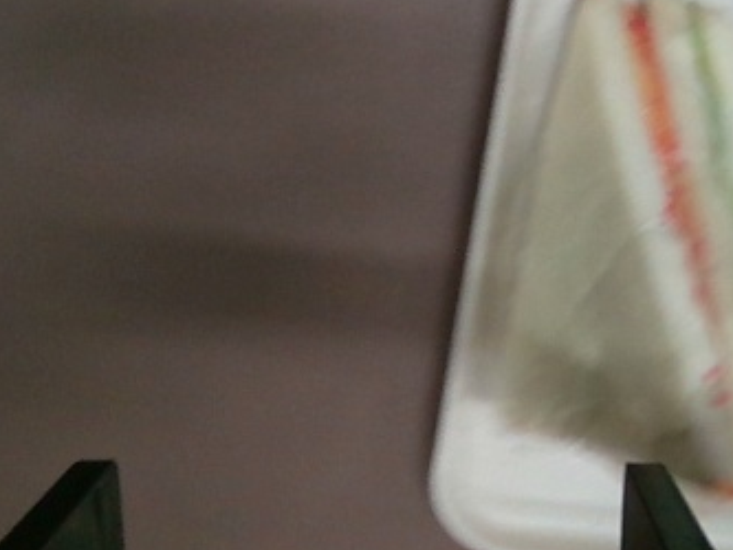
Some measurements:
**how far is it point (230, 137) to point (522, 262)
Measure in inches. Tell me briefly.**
Point (230, 137) and point (522, 262) sit about 4.1 inches from each other.

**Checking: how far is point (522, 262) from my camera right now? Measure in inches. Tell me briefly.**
Point (522, 262) lies at roughly 11.2 inches from the camera.

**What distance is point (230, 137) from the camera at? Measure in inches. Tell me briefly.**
Point (230, 137) has a depth from the camera of 11.0 inches.

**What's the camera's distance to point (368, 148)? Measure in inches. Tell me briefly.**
Relative to the camera, point (368, 148) sits at a depth of 10.9 inches.

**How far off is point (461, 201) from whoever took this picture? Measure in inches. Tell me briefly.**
Along the camera's viewing axis, point (461, 201) is 11.1 inches out.

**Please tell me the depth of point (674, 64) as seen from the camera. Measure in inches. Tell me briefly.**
From where the picture was taken, point (674, 64) is about 10.0 inches away.

